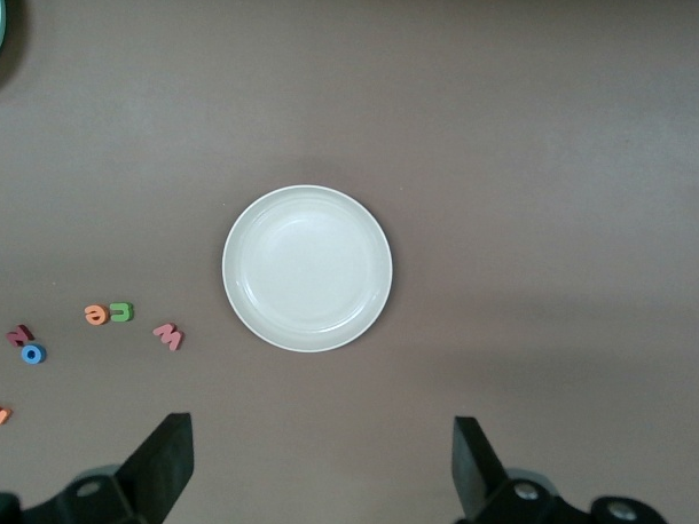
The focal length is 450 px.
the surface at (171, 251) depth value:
21.5 inches
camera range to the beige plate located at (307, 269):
21.1 inches
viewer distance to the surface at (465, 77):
19.7 inches
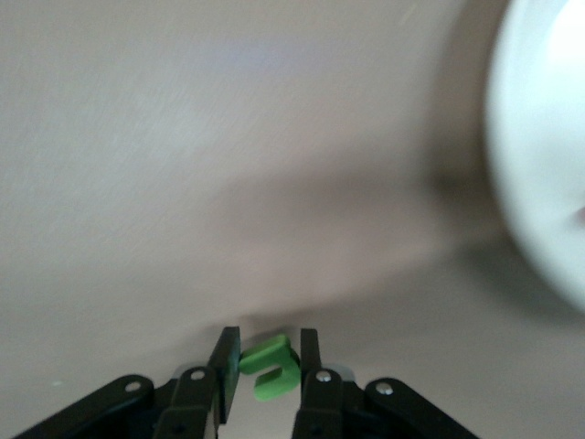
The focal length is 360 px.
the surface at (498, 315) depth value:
6.7 inches
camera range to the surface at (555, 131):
5.8 inches
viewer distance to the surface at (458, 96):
6.0 inches
